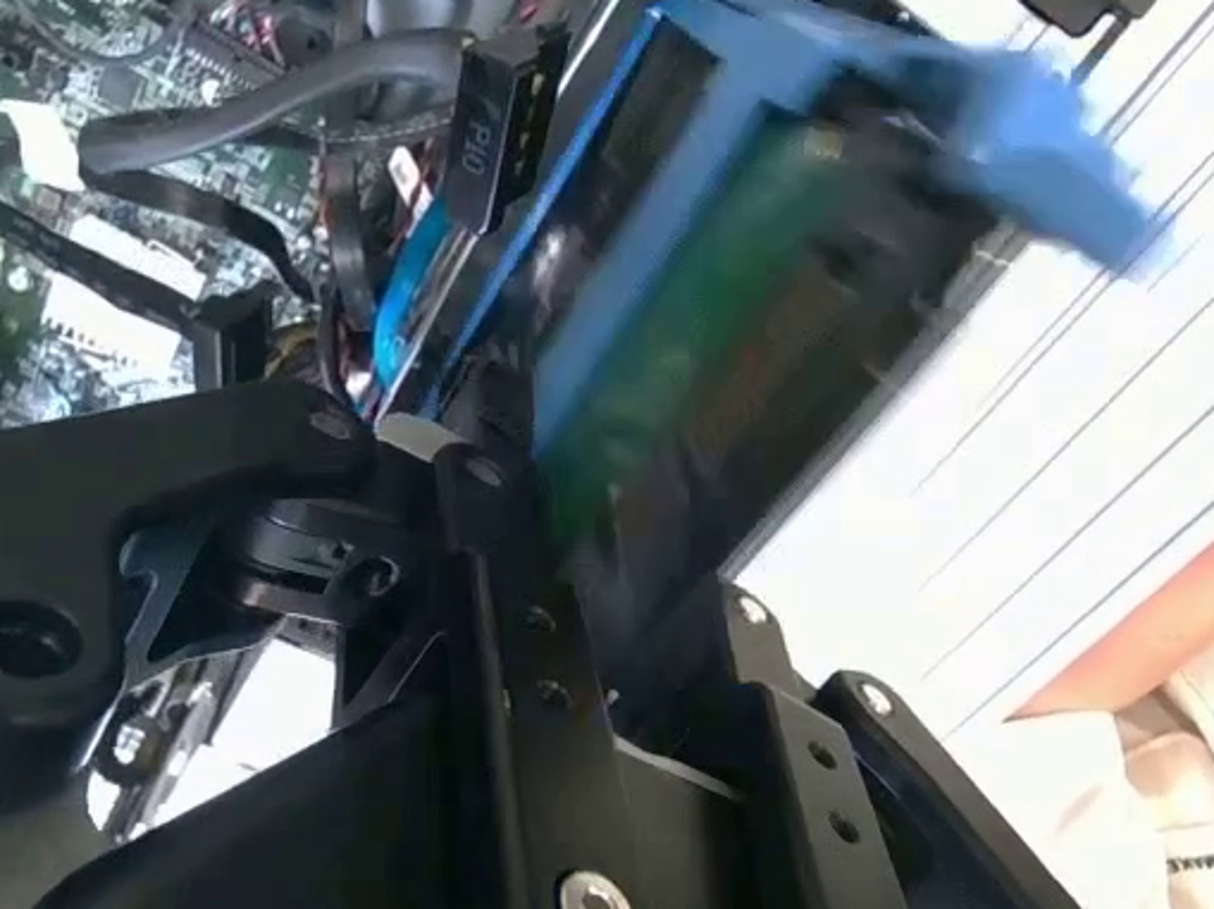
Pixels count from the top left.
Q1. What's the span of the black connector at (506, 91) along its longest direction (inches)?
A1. 0.9in.

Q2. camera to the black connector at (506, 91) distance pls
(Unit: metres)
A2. 0.108m.

